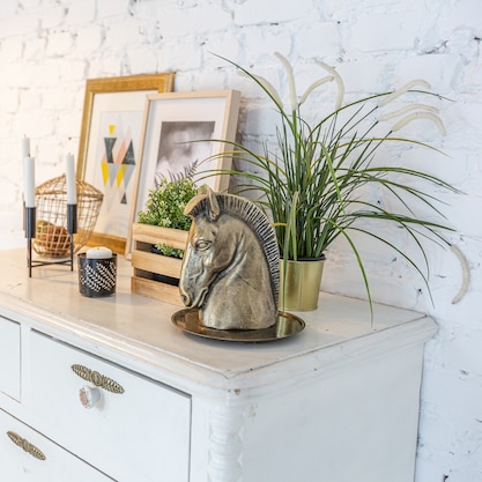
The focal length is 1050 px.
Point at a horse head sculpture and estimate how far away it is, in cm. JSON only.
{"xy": [230, 262], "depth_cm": 181.6}
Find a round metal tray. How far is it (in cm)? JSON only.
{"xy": [241, 335], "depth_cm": 180.2}
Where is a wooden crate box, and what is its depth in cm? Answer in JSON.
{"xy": [156, 265], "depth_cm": 210.3}
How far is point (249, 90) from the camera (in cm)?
231.7
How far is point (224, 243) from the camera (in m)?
1.804
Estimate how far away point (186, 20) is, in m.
2.451
